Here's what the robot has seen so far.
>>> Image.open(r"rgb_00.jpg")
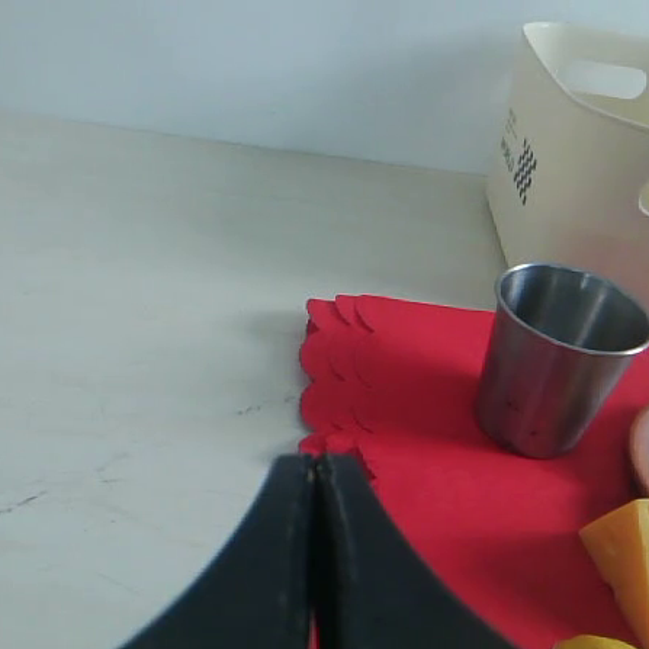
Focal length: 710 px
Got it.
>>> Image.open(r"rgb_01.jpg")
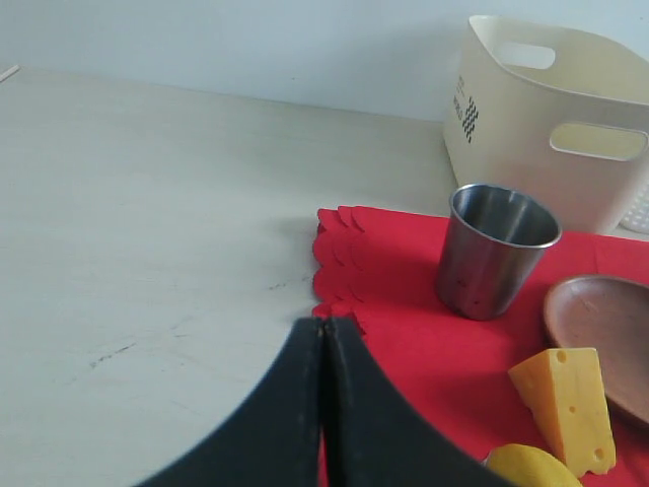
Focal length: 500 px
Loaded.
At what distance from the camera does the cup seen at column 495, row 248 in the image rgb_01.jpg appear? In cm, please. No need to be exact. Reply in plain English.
Looking through the camera, the cup seen at column 495, row 248 in the image rgb_01.jpg is about 32cm away.

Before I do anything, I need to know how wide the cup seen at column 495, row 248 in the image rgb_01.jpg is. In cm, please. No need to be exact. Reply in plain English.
The span of the cup seen at column 495, row 248 in the image rgb_01.jpg from edge to edge is 6cm.

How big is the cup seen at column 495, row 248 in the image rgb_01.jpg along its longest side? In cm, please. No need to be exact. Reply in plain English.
The longest visible dimension of the cup seen at column 495, row 248 in the image rgb_01.jpg is 10cm.

